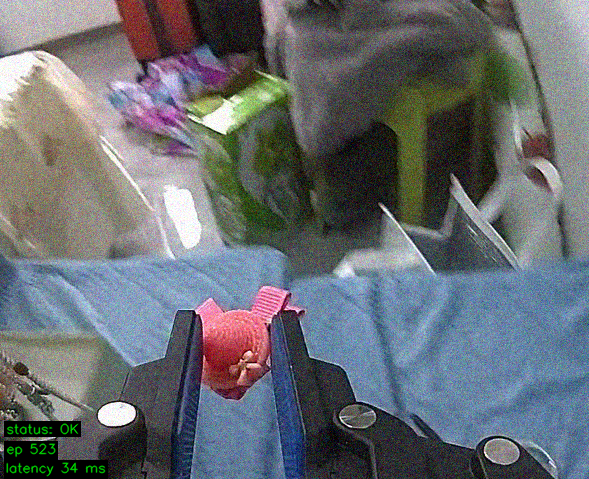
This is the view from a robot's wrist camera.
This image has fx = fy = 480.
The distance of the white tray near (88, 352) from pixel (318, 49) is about 53.0 cm.
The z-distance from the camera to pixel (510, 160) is 70.8 cm.
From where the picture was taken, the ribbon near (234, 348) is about 12.6 cm away.
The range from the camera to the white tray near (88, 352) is 32.8 cm.
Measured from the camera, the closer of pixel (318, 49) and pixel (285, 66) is pixel (318, 49).
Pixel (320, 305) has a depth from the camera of 44.1 cm.
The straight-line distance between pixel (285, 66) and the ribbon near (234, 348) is 75.3 cm.
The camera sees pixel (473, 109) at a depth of 77.0 cm.
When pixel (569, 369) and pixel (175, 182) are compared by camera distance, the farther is pixel (175, 182).
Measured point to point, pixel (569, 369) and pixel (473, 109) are 53.2 cm apart.
